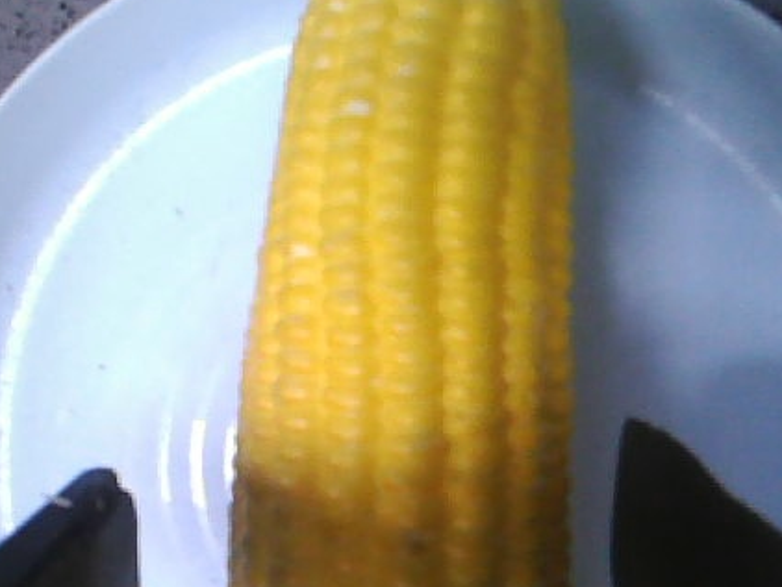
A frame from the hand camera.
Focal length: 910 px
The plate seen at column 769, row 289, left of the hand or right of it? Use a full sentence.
Compared with the jaws, the plate seen at column 769, row 289 is off to the right.
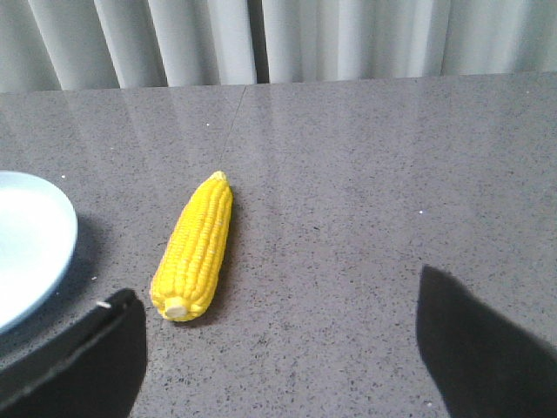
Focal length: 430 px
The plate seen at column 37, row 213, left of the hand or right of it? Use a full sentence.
Compared with the jaws, the plate seen at column 37, row 213 is off to the left.
